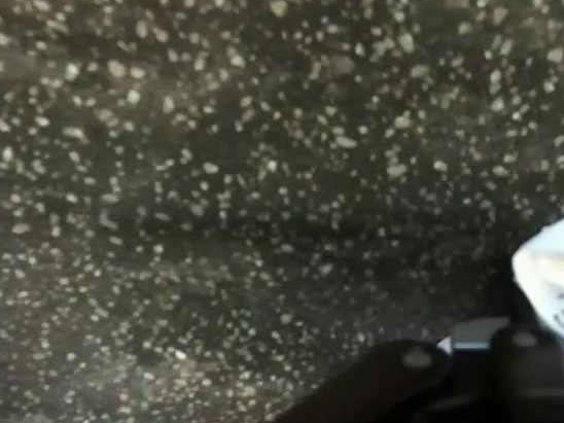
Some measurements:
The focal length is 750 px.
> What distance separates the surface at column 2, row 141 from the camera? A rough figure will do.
The surface at column 2, row 141 sits about 16 cm away.
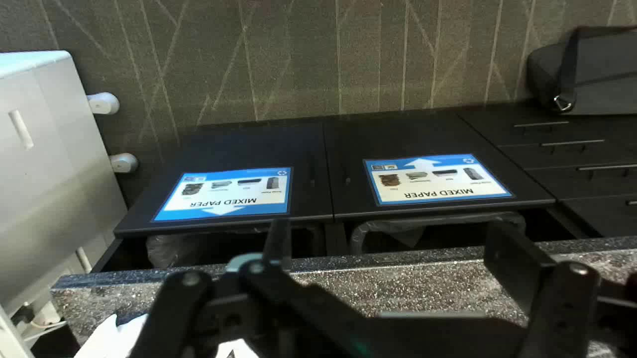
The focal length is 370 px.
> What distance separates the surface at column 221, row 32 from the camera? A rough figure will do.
The surface at column 221, row 32 sits about 119 cm away.
